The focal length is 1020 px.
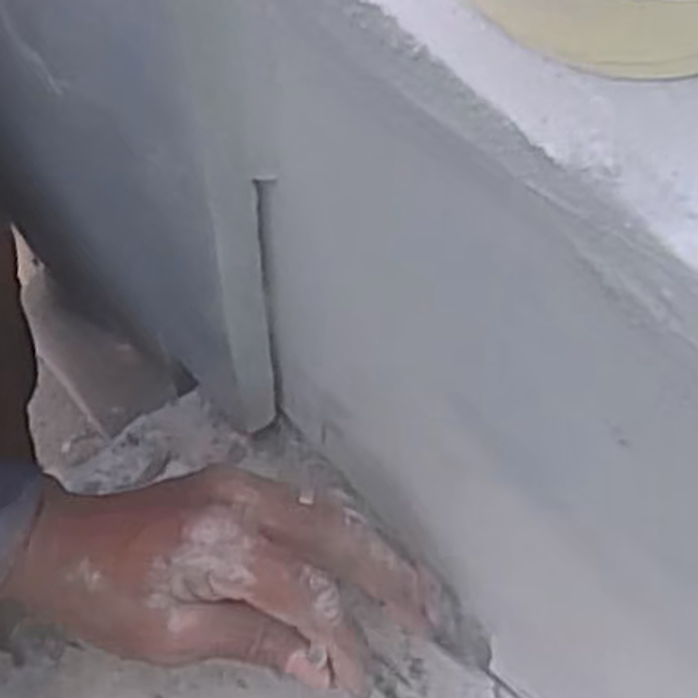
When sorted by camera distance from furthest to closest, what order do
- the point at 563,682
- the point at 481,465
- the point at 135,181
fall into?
the point at 563,682 > the point at 135,181 > the point at 481,465

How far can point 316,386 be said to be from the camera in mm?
466

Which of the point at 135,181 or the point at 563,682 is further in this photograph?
the point at 563,682

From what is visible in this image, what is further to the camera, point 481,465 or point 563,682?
point 563,682

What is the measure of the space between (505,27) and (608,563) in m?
0.180

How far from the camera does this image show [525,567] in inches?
15.65

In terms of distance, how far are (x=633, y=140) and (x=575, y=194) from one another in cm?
1.6

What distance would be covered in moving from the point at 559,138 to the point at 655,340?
0.048 metres

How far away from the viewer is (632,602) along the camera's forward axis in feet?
1.086

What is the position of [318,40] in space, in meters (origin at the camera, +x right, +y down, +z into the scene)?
(-0.008, -0.079, 0.252)

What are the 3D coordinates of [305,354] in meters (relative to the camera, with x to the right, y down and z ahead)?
(-0.019, 0.001, 0.443)

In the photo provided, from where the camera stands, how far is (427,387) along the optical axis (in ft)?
1.157

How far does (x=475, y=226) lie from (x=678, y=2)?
0.076 meters

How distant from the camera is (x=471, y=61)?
218mm

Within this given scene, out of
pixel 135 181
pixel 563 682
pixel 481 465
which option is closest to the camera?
pixel 481 465

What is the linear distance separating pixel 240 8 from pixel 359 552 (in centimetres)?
22.7

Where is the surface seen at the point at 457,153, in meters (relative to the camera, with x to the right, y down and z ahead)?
(0.026, -0.047, 0.235)

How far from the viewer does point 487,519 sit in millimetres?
394

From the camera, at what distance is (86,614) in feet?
1.314

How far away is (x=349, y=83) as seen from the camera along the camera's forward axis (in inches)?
9.94

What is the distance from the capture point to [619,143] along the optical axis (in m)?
0.206

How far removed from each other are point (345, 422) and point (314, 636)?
0.106 meters
